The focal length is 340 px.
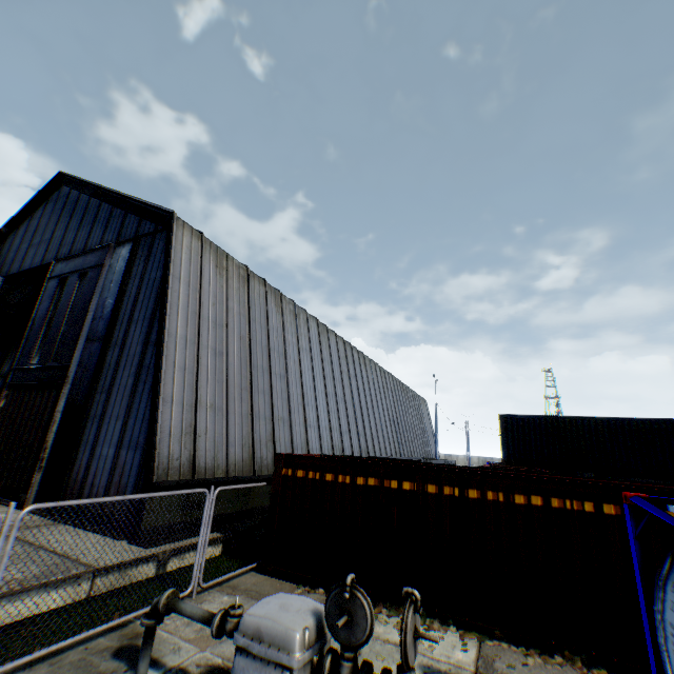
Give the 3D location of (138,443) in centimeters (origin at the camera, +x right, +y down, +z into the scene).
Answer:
(-613, 330, 1041)

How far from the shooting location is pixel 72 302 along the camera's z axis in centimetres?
1480

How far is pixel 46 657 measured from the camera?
5.04 metres

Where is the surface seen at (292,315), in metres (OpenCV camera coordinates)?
(-2.62, -1.26, 19.72)

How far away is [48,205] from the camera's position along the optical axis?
784 inches

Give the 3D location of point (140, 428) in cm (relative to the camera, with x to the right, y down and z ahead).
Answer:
(-617, 286, 1059)

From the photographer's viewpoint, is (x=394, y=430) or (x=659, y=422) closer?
(x=659, y=422)

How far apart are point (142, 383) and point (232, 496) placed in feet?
16.2

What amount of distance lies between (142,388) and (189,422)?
198cm

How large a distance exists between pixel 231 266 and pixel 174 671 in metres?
13.6

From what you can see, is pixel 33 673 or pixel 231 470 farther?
pixel 231 470

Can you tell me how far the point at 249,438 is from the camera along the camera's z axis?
43.6 feet

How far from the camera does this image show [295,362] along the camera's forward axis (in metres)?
18.4

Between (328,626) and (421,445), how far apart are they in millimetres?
40047

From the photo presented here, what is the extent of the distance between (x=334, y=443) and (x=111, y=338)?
12.7 meters

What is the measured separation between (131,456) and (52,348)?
7.54 m

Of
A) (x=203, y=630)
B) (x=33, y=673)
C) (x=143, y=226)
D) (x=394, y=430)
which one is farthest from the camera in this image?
(x=394, y=430)

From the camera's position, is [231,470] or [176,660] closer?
[176,660]

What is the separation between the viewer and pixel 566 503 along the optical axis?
22.0ft

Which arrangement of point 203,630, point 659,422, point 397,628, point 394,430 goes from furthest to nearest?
point 394,430 → point 659,422 → point 397,628 → point 203,630

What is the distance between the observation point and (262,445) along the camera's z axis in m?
13.9

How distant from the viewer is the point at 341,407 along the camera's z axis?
22.5 metres

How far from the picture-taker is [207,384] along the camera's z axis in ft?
39.8
